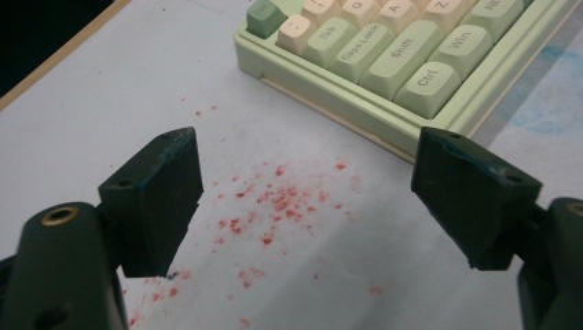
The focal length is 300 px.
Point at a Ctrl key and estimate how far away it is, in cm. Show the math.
Position in the image: (433, 83)
Edge pixels: (411, 110), (448, 65)
Size in pixels = √((448 - 411)² + (110 - 65)²) = 58 px
Physical size ≈ 2.3 cm
Depth = focal length · physical size / size in pixels = 300 · 2.3 / 58 = 11.9 cm
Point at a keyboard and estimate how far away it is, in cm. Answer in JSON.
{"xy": [402, 65], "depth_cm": 12.7}
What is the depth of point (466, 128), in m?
0.122
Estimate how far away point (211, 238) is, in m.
0.152
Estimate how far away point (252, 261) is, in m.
0.139
